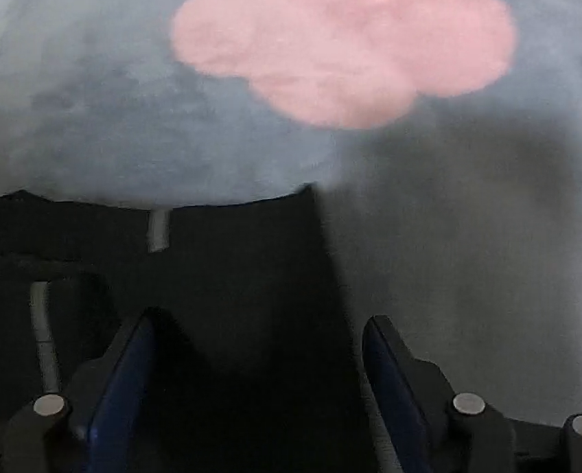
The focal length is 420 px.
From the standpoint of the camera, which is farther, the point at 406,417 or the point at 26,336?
the point at 26,336

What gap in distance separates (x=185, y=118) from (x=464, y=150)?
11.3cm

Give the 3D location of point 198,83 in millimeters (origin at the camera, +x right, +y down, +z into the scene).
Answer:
(-40, -67, 173)

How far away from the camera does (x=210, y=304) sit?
5.14 inches

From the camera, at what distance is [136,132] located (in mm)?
175

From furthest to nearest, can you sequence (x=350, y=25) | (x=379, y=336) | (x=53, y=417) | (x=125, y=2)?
(x=125, y=2)
(x=350, y=25)
(x=379, y=336)
(x=53, y=417)

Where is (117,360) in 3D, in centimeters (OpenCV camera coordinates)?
(-3.8, 2.8, 8.6)

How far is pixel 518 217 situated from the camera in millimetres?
136

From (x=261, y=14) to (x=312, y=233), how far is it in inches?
4.09

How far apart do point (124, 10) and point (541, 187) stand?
218 millimetres

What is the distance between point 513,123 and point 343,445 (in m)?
0.127

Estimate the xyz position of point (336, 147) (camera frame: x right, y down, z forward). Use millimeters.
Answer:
(17, -33, 154)

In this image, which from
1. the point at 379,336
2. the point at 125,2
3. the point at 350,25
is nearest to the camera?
the point at 379,336

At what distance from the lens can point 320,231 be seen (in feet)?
0.487

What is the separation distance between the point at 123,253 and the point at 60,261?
26 millimetres

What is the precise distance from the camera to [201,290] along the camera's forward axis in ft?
0.435

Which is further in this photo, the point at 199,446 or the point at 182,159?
the point at 182,159

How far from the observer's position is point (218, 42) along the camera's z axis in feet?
0.576

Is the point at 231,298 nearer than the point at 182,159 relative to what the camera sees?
Yes

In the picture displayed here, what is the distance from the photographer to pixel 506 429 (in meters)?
0.066

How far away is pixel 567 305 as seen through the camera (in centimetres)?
12.6

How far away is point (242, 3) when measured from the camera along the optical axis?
17.7cm

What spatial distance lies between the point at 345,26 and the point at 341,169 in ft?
0.211
